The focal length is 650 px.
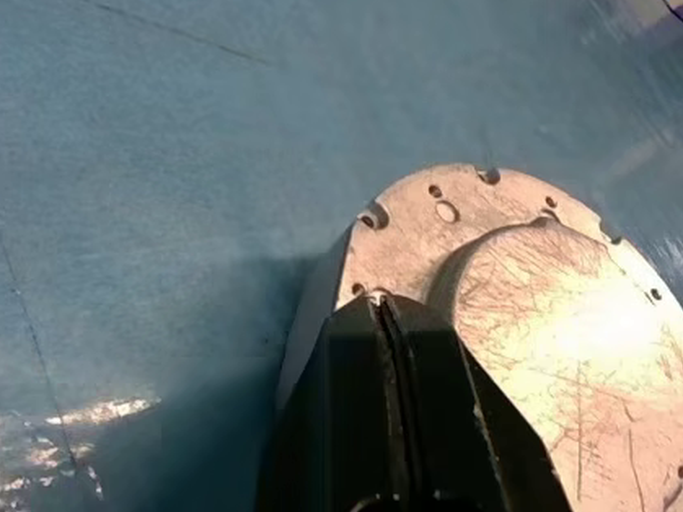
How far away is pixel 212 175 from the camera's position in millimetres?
153

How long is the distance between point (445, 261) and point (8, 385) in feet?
0.26

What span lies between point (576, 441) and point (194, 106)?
11.4 centimetres

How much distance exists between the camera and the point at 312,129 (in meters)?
0.19

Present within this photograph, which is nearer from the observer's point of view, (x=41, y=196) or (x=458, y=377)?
(x=458, y=377)

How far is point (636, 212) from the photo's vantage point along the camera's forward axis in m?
0.34

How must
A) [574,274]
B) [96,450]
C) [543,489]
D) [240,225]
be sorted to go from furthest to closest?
[240,225] > [574,274] > [96,450] > [543,489]

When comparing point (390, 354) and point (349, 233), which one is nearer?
point (390, 354)

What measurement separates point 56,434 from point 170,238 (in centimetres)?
4.7

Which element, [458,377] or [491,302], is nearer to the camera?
[458,377]

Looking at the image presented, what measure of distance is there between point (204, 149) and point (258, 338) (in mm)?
49

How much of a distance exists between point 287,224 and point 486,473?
0.11 metres

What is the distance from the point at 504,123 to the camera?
0.28 m

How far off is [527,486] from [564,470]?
45mm

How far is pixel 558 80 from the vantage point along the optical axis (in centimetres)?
35.8

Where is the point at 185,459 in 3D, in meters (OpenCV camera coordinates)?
(-0.028, 0.037, 0.116)

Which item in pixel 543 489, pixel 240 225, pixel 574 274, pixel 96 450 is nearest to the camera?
pixel 543 489

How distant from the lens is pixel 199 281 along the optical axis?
0.14 meters

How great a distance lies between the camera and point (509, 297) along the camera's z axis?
0.385ft

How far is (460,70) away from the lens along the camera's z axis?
0.914 ft

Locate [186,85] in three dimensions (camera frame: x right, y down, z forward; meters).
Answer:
(-0.039, -0.043, 0.161)

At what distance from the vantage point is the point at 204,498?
0.12 m

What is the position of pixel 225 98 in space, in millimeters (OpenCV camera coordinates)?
(-31, -42, 169)
